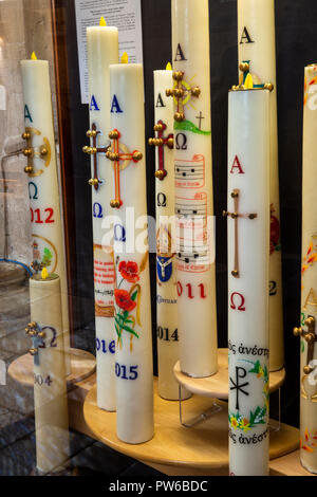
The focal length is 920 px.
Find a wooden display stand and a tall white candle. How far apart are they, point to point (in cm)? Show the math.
Wooden display stand: at (196, 438), depth ≈ 189.6 cm
Tall white candle: at (99, 202), depth ≈ 190.8 cm
Difference in the image plane ≈ 52.5 cm
Depth difference = 190.8 - 189.6 = 1.2 cm
Total distance = √(difference in the image plane² + depth difference²) = √(52.5² + 1.2²) = 52.5 cm
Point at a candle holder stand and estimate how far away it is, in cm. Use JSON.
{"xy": [220, 389], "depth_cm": 178.5}
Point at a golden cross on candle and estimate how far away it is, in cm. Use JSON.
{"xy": [236, 219], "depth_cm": 160.8}
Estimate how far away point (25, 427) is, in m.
1.718
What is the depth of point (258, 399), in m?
1.662
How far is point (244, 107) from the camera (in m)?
1.557
